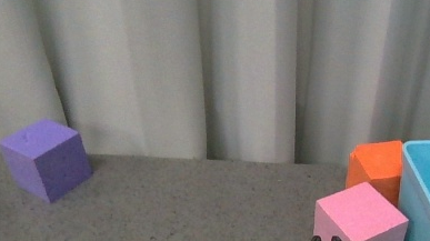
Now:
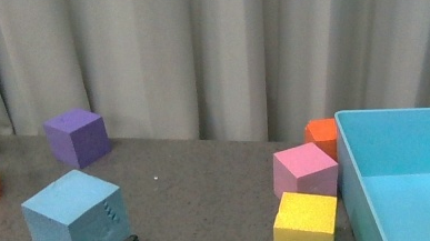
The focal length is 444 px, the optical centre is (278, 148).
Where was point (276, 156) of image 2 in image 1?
[319, 203]
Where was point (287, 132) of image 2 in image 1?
[319, 149]
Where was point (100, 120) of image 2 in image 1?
[76, 138]
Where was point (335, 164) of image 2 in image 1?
[404, 221]
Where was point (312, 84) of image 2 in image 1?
[356, 93]
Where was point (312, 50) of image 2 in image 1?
[360, 49]
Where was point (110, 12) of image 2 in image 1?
out of view
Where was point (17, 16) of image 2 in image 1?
out of view
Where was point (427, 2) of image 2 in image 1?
out of view
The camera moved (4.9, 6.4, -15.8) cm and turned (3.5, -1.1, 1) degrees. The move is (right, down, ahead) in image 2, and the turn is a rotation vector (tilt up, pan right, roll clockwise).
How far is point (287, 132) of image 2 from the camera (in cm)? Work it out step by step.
Match in image 1: (319, 149)
Lens distortion: small
Without the rotation = (319, 149) rotated by (-3.5, 1.1, -1) degrees = (328, 175)
Shift in y = 175 − 132 = 43 px
Pixels from centre = 175 − 148 = 27 px
Depth = (focal length × move down − pixels from centre × move ahead) ÷ shift = (444 × 6.4 − 27 × (-15.8)) ÷ 43 = (2841.6 − (-426.6)) ÷ 43 = 3268.2 ÷ 43 = 76.0 cm
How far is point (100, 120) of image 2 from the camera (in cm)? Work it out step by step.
Match in image 1: (76, 138)
Lens distortion: small
Without the rotation = (76, 138) rotated by (-3.5, 1.1, -1) degrees = (86, 169)
Shift in y = 169 − 120 = 49 px
Pixels from centre = 169 − 148 = 21 px
Depth = (focal length × move down − pixels from centre × move ahead) ÷ shift = (444 × 6.4 − 21 × (-15.8)) ÷ 49 = (2841.6 − (-331.8)) ÷ 49 = 3173.4 ÷ 49 = 64.8 cm
